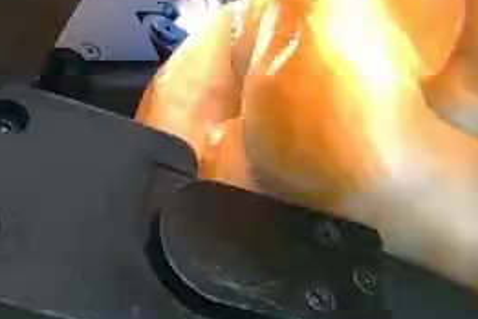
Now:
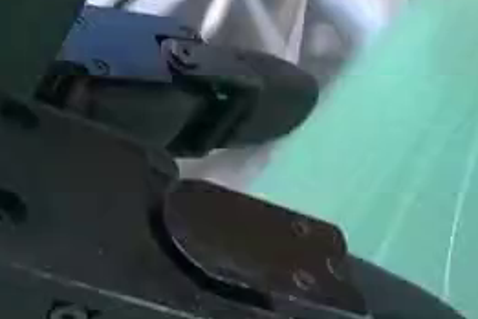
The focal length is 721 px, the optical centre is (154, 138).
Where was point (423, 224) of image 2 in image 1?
out of view
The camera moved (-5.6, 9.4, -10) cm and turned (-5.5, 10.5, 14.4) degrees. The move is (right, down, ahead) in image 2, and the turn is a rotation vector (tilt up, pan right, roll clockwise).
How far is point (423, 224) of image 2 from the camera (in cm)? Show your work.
Match in image 1: out of view, so can't triangulate
Depth by eye: about 32.2 cm
